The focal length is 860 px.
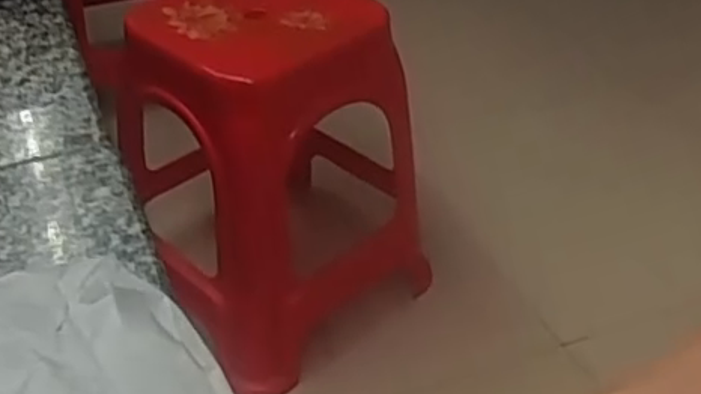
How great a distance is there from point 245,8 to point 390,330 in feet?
1.910

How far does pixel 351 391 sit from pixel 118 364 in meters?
1.019

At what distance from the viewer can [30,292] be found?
37.1cm

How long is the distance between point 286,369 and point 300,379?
27 millimetres

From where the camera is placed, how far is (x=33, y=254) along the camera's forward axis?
0.402m

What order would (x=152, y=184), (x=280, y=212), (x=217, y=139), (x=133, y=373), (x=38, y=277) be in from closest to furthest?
(x=133, y=373), (x=38, y=277), (x=217, y=139), (x=280, y=212), (x=152, y=184)

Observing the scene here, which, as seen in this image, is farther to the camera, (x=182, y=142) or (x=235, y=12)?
(x=182, y=142)

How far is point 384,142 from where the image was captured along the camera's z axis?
138.2 cm

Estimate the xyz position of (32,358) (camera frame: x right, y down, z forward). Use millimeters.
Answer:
(-131, 67, 347)

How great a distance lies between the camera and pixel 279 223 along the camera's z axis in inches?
49.99

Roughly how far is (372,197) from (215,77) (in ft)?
1.846

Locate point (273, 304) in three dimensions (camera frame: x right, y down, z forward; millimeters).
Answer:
(-115, 159, 1279)

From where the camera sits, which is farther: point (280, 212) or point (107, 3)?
point (107, 3)

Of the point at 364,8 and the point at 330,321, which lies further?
the point at 330,321

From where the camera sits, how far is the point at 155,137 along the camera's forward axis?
1.364m

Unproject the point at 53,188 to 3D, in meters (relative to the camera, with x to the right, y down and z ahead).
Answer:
(-0.158, -0.004, 0.446)

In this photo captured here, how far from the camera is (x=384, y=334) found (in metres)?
1.422

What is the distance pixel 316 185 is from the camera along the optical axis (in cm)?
167.7

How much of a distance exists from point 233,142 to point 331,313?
356 millimetres

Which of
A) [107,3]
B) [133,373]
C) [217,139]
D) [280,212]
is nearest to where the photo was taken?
[133,373]

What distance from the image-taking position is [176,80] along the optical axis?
3.562 feet

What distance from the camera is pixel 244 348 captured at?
1269 mm

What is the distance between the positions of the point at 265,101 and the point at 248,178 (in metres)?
0.138
